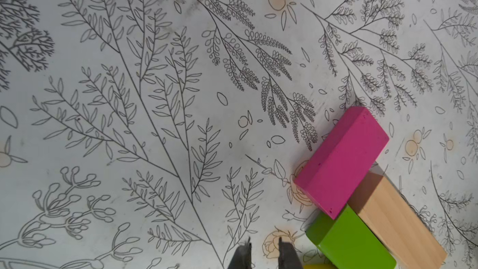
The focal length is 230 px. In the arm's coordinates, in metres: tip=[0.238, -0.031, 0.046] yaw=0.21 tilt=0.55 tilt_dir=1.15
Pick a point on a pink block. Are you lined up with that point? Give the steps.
Pink block: at (335, 170)
Going straight down, the gripper lands at: (236, 214)
Gap right in the image ~ 0.056 m
Gap up in the image ~ 0.022 m
Image right, in the arm's axes = (cos(yaw), sin(yaw)) = (cos(0.21), sin(0.21)) = (0.978, 0.208)
Image up, in the arm's axes = (-sin(yaw), cos(yaw)) = (-0.208, 0.978)
Move = gap right * image right + gap up * image up = 0.056 * (0.978, 0.208) + 0.022 * (-0.208, 0.978) = (0.050, 0.033) m
New position = tip + move = (0.238, -0.031) + (0.050, 0.033) = (0.288, 0.002) m
Distance to move = sqrt(0.050**2 + 0.033**2) = 0.060 m
Lined up (within 0.02 m)? 0.060 >= 0.02, so no
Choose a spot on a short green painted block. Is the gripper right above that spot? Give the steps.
Short green painted block: at (342, 237)
Going straight down, the gripper lands at: (236, 214)
Gap right in the image ~ 0.063 m
Gap up in the image ~ -0.017 m
Image right, in the arm's axes = (cos(yaw), sin(yaw)) = (cos(0.21), sin(0.21)) = (0.978, 0.208)
Image up, in the arm's axes = (-sin(yaw), cos(yaw)) = (-0.208, 0.978)
Move = gap right * image right + gap up * image up = 0.063 * (0.978, 0.208) + (-0.017) * (-0.208, 0.978) = (0.065, -0.004) m
New position = tip + move = (0.238, -0.031) + (0.065, -0.004) = (0.303, -0.035) m
Distance to move = sqrt(0.065**2 + (-0.004)**2) = 0.065 m
Lined up (within 0.02 m)? 0.065 >= 0.02, so no
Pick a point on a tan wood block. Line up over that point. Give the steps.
Tan wood block: at (376, 202)
Going straight down, the gripper lands at: (236, 214)
Gap right in the image ~ 0.087 m
Gap up in the image ~ 0.001 m
Image right, in the arm's axes = (cos(yaw), sin(yaw)) = (cos(0.21), sin(0.21)) = (0.978, 0.208)
Image up, in the arm's axes = (-sin(yaw), cos(yaw)) = (-0.208, 0.978)
Move = gap right * image right + gap up * image up = 0.087 * (0.978, 0.208) + 0.001 * (-0.208, 0.978) = (0.085, 0.019) m
New position = tip + move = (0.238, -0.031) + (0.085, 0.019) = (0.323, -0.012) m
Distance to move = sqrt(0.085**2 + 0.019**2) = 0.087 m
Lined up before moving (within 0.02 m)? 0.087 >= 0.02, so no
